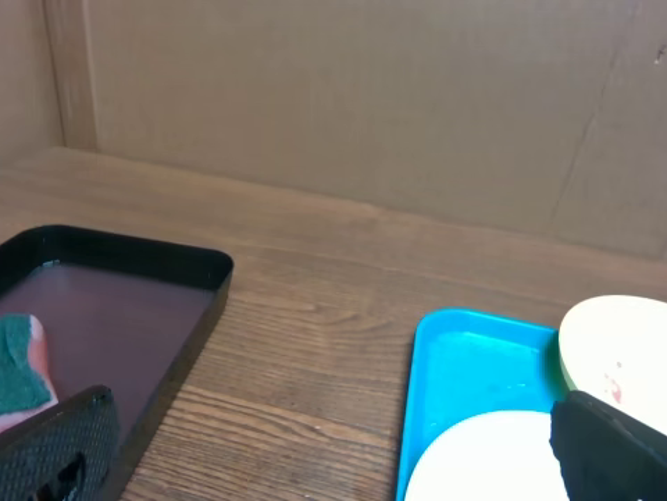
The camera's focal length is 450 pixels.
Input: Panning which way, left or right, would be a mistake if you want the dark tray at [121, 292] centred in the shot?
Options: right | left
Output: right
Input: If an object sitting exactly at the photo's centre swapped places with the dark tray at [121, 292], which way would that object move, left or right?
Options: left | right
Output: left
Input: In standard image coordinates, is the x value of the white plate at [489, 459] less than half the image width?
Options: no | yes
Output: no
